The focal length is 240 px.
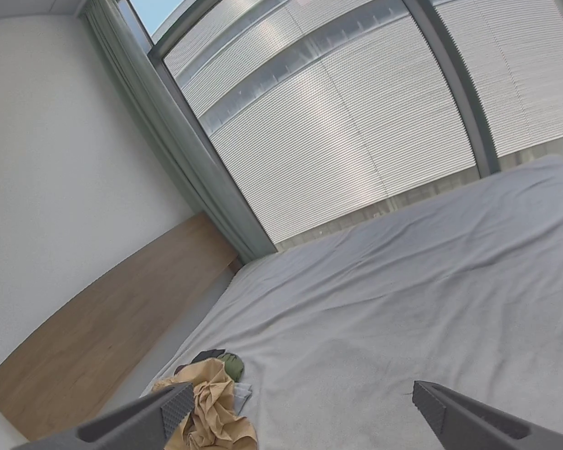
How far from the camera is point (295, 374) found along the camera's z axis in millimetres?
506

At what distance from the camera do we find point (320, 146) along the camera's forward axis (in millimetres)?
1307

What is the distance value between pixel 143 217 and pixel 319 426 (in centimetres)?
134.8

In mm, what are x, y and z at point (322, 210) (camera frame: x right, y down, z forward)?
(248, -90, 1427)

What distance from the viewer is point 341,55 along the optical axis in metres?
1.105

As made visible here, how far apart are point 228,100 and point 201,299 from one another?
1207 millimetres

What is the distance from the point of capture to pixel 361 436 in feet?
0.939

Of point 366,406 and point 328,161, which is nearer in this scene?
point 366,406

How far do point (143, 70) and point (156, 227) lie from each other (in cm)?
100.2

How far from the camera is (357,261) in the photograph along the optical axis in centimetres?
86.1

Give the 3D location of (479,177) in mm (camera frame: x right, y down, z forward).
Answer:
(1055, -301, 1029)

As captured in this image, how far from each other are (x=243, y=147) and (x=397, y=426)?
1.505 meters

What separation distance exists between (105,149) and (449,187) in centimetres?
196.5

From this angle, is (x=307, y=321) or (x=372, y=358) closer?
(x=372, y=358)

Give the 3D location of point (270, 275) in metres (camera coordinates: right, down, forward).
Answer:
(-0.058, 0.262, 1.213)

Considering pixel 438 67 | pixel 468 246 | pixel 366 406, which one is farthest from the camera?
pixel 438 67

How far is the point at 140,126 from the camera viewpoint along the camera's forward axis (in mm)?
1464

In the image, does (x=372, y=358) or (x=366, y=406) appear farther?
(x=372, y=358)

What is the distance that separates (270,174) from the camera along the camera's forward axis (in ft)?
4.809

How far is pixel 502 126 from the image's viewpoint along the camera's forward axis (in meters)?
0.842

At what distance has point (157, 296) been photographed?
1.071 m

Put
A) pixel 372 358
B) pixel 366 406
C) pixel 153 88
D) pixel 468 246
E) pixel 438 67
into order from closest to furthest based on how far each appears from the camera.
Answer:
pixel 366 406 < pixel 372 358 < pixel 468 246 < pixel 438 67 < pixel 153 88

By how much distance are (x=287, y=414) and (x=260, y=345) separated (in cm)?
29.9
